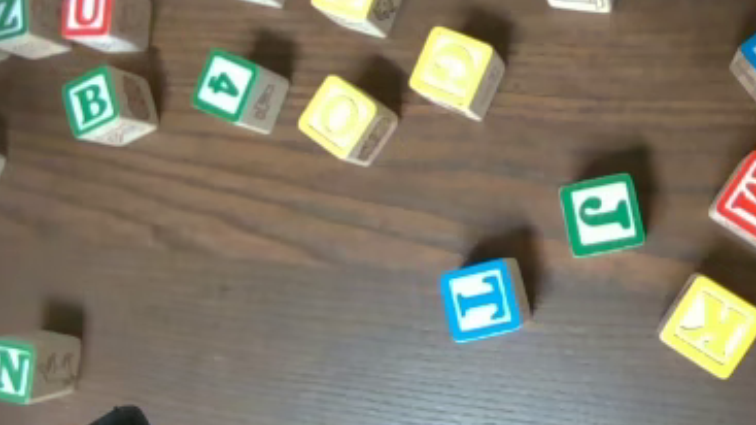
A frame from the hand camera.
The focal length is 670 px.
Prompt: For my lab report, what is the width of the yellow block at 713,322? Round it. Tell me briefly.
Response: That'd be about 0.03 metres.

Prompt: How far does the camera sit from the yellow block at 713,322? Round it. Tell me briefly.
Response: That's 0.26 metres.

